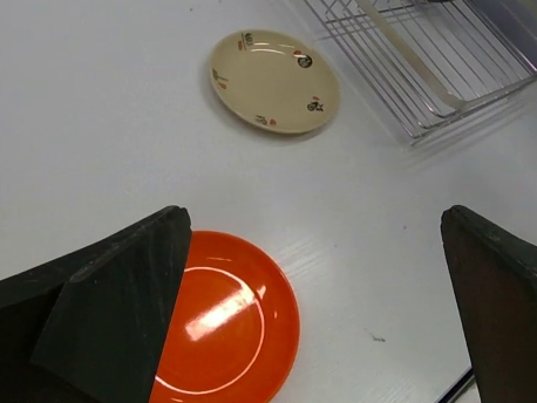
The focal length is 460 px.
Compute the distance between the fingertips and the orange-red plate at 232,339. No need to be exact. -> The gap is 26 centimetres.
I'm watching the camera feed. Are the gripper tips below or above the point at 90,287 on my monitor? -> In the photo, the gripper tips are above the point at 90,287.
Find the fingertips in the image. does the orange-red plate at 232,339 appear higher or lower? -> The orange-red plate at 232,339 is lower in the image.
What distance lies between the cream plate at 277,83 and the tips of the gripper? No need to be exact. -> 40 centimetres away.
